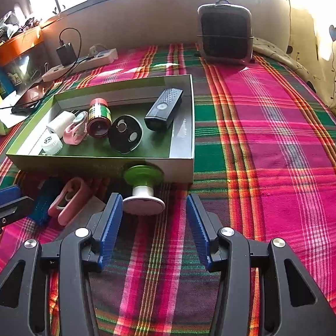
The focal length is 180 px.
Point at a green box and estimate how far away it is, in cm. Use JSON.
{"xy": [107, 164], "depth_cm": 15.3}
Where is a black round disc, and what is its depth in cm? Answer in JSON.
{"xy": [125, 134], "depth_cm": 19.1}
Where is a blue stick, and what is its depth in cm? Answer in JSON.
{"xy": [44, 201], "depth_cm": 15.5}
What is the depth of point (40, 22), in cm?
47.7
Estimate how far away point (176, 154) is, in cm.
18.2
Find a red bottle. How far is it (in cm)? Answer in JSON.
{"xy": [99, 116], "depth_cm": 19.9}
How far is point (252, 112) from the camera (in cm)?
20.9
